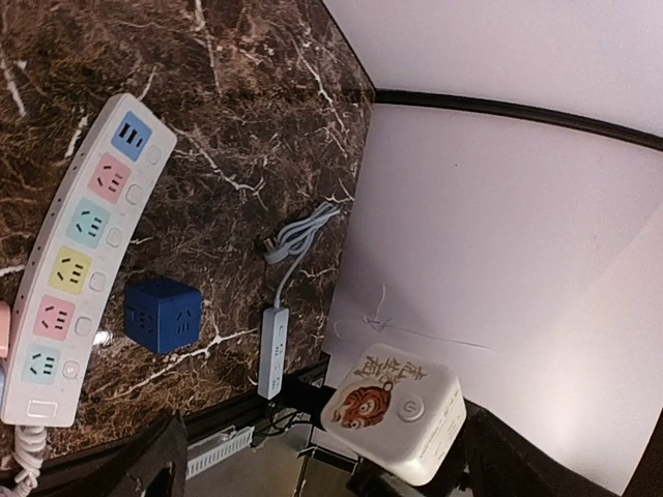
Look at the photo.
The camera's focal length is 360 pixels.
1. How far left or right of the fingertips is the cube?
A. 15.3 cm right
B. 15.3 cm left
B
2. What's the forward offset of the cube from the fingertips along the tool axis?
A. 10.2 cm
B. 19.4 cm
B
